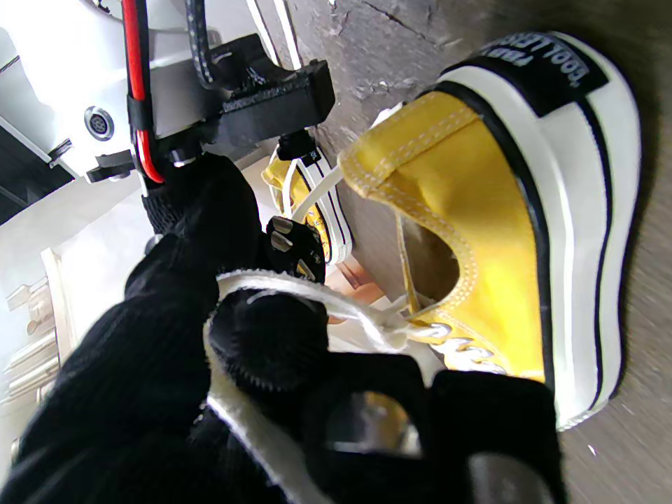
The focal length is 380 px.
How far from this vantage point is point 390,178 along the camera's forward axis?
10.8 centimetres

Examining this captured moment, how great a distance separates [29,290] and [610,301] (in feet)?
3.13

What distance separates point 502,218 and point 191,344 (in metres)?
0.09

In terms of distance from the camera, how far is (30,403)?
1.967 feet

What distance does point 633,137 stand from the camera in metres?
0.11

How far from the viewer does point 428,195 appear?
0.11 metres

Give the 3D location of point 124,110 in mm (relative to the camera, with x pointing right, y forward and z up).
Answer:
(-78, 134, 53)

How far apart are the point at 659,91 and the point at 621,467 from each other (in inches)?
8.41

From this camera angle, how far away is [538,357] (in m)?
0.15

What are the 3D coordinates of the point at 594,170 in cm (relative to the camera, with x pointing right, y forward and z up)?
(6.5, 10.7, 2.0)

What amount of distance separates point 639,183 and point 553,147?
3.2 centimetres

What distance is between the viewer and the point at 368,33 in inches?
7.51

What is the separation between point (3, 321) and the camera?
2.305 ft

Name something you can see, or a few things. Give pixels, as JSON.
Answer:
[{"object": "lace", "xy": [283, 283]}]

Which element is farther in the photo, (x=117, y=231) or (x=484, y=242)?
(x=117, y=231)

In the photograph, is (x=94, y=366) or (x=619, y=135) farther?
(x=619, y=135)

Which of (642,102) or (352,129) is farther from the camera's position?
(352,129)

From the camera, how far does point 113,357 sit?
0.185 ft
